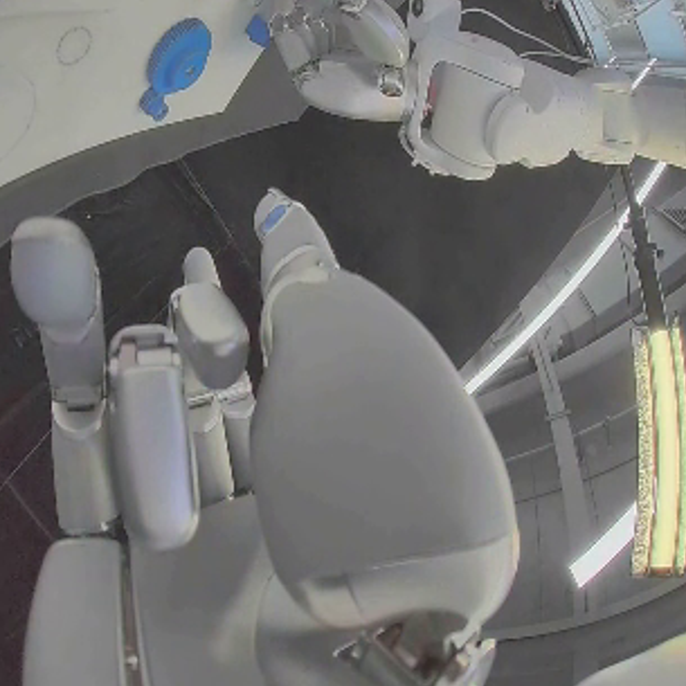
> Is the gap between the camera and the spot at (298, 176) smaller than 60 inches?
yes
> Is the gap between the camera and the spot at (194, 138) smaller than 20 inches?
yes
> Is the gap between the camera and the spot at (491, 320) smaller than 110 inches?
yes
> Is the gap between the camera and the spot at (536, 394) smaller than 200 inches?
yes
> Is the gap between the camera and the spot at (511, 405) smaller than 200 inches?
yes
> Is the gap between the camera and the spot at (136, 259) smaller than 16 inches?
no
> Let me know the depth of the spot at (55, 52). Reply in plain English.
The camera is separated from the spot at (55, 52) by 3.2 inches.
